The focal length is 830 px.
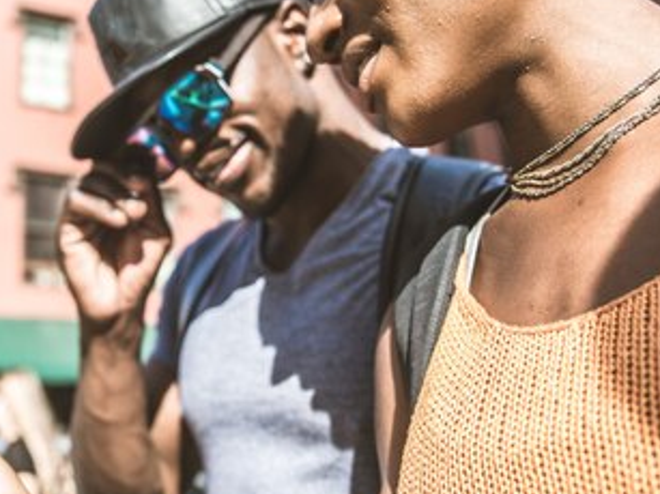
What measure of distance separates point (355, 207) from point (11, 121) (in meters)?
14.4

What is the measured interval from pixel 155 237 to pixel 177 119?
1.03ft

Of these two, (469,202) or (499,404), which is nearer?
(499,404)

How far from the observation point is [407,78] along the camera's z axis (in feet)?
4.27

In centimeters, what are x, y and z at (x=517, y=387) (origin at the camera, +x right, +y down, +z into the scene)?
(23, 17, 109)

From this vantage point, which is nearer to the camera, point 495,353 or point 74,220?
point 495,353

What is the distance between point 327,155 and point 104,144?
23.0 inches

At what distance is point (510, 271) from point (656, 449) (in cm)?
40

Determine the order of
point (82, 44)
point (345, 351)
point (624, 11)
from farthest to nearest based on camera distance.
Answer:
point (82, 44)
point (345, 351)
point (624, 11)

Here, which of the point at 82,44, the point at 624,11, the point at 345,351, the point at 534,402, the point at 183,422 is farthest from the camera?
the point at 82,44

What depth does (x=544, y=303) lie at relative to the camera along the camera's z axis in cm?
121

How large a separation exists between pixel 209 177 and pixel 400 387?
2.90 ft

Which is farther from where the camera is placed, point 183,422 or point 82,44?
point 82,44

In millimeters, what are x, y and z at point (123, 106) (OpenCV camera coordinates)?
(-521, -356, 2030)

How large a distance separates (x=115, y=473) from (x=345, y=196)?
89 cm

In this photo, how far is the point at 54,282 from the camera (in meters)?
14.8

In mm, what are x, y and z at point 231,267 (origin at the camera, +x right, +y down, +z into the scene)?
(-261, 54, 2171)

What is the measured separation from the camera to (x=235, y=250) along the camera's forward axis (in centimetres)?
222

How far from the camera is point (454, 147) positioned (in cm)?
1439

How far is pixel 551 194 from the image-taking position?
4.31 feet

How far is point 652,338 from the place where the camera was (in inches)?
38.8

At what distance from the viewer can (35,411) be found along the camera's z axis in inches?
159

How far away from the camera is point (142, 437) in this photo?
6.71ft
